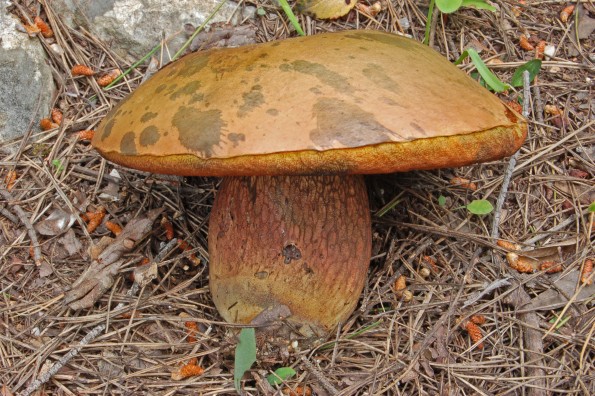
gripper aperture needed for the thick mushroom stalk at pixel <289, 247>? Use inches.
2.2 in

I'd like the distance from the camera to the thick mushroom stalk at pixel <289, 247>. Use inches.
10.9 in

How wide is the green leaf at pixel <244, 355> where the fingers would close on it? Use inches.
0.3 in

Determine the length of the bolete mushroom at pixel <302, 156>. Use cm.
12.5 cm

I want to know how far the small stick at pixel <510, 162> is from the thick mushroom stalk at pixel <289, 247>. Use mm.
99 mm

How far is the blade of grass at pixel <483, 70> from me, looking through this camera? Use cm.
31.4 cm

